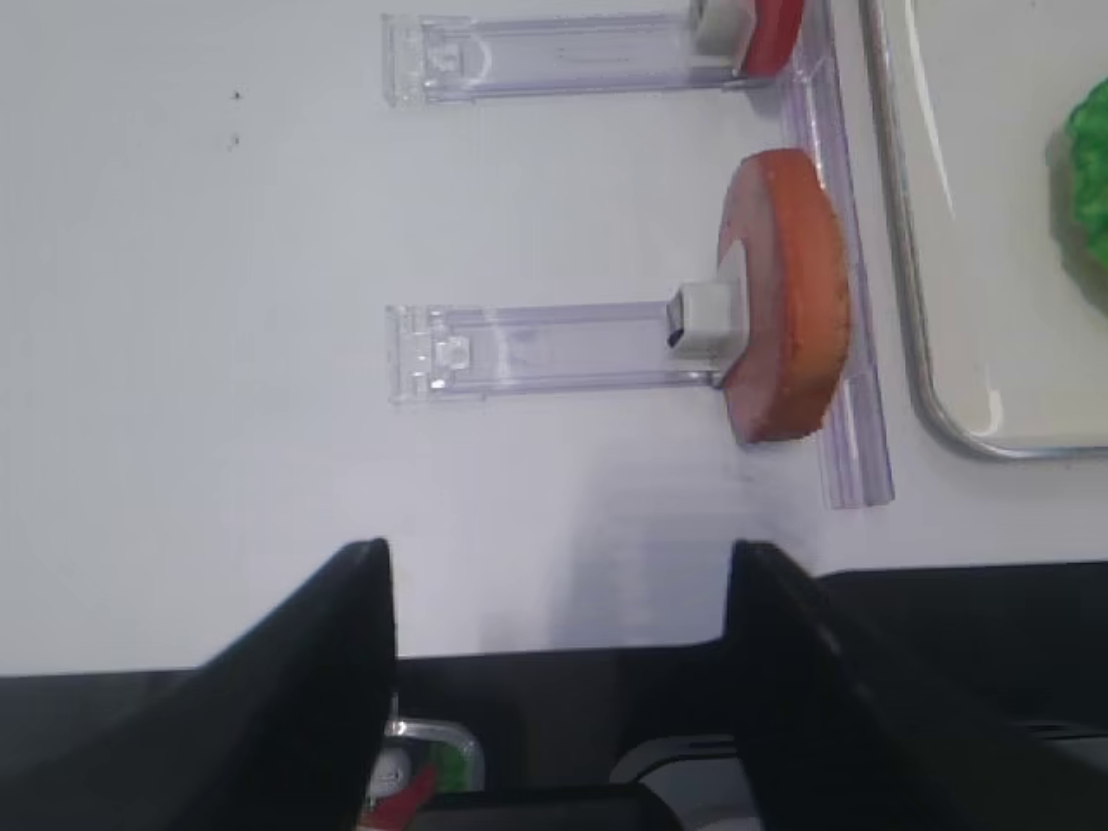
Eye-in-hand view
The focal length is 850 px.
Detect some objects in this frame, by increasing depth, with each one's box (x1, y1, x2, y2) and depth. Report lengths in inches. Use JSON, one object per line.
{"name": "green object", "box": [431, 743, 469, 793], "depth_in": 11.5}
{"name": "clear plastic rail", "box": [388, 301, 713, 403], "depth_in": 12.9}
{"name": "white tray", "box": [867, 0, 1108, 457], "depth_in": 13.2}
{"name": "clear plastic rail", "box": [383, 12, 765, 106], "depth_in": 14.0}

